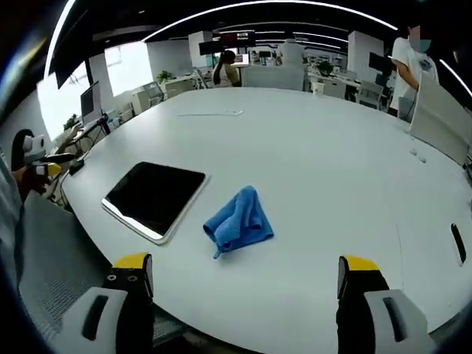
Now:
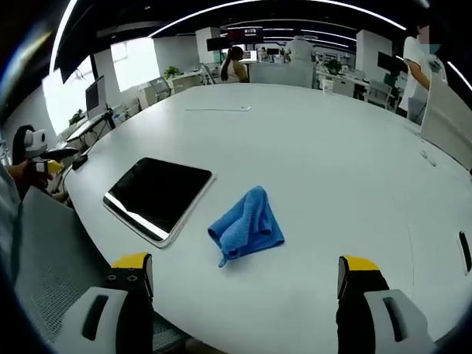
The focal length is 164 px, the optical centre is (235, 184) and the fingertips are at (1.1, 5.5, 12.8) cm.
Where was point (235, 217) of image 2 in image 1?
[227, 214]
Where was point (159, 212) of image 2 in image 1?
[155, 213]
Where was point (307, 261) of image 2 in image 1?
[297, 253]
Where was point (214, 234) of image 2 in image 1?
[208, 230]
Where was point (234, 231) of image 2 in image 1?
[227, 227]
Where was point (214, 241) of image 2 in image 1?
[209, 236]
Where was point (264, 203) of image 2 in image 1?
[254, 201]
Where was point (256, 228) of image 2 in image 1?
[247, 224]
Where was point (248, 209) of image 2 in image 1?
[239, 207]
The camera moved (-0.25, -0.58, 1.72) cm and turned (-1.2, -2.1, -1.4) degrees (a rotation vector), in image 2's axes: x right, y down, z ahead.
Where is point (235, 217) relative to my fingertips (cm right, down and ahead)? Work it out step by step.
Match in image 1: (227, 214)
Lens distortion: small
Without the rotation = (227, 214) rotated by (1.2, 2.1, 1.4) degrees = (232, 210)
Parallax in y = 210 - 217 = -7 px, too small to triangulate
Depth by eye ≈ 19.7 cm
Right of the camera = (x - centre x) * depth / focal length = (235 - 235) * 19.7 / 164 = 0.0 cm
Down from the camera = (y - centre y) * depth / focal length = (217 - 184) * 19.7 / 164 = 4.0 cm
Offset = (right, down, depth) - fingertips = (0.0, 4.0, 19.7) - (1.1, 5.5, 12.8) = (-1.1, -1.5, 6.9) cm
Would closing now pinch that exact spot? no
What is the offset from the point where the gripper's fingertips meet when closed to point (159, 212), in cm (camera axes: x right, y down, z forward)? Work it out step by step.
Match in image 1: (155, 213)
Lens distortion: small
Without the rotation = (155, 213) rotated by (1.2, 2.1, 1.4) degrees = (162, 207)
Parallax in y = 207 - 212 = -5 px, too small to triangulate
Depth by eye ≈ 23.4 cm
Right of the camera ≈ -12.0 cm
Down from the camera ≈ 4.5 cm
Offset = (right, down, depth) - fingertips = (-12.0, 4.5, 23.4) - (1.1, 5.5, 12.8) = (-13.1, -1.0, 10.6) cm
Would closing now pinch that exact spot? no
